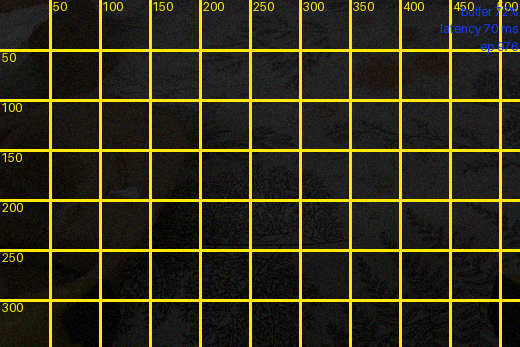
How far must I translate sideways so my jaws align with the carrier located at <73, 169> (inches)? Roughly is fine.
Left by 5 inches.
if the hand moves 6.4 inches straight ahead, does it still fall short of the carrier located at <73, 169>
No.
